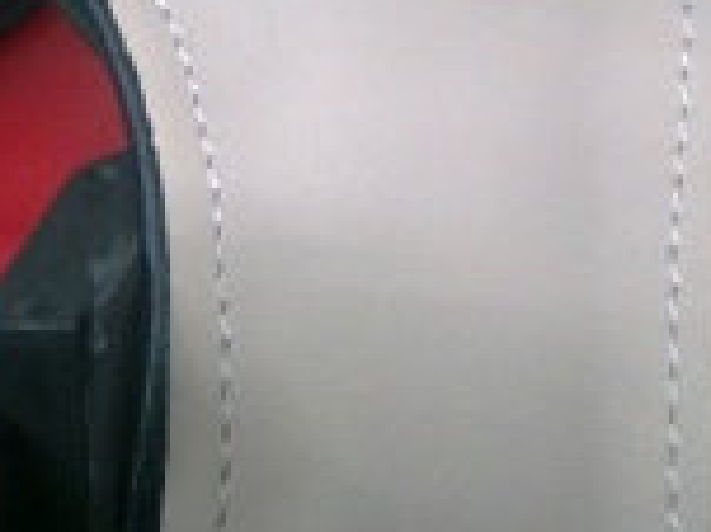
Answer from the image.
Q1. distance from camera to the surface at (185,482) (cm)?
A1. 8.0

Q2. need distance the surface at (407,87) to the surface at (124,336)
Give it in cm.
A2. 2.9

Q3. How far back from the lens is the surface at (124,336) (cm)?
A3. 7.6

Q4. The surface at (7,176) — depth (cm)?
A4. 16.4

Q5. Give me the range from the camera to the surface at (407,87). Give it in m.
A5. 0.081

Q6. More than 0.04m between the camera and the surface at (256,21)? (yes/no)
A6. Yes

